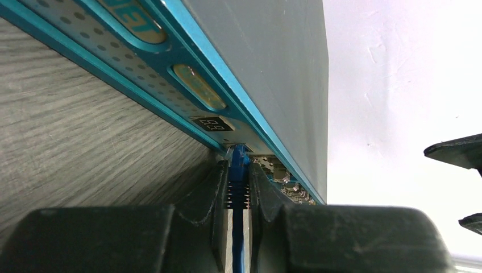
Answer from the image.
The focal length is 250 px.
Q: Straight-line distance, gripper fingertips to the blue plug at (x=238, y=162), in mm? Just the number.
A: 20
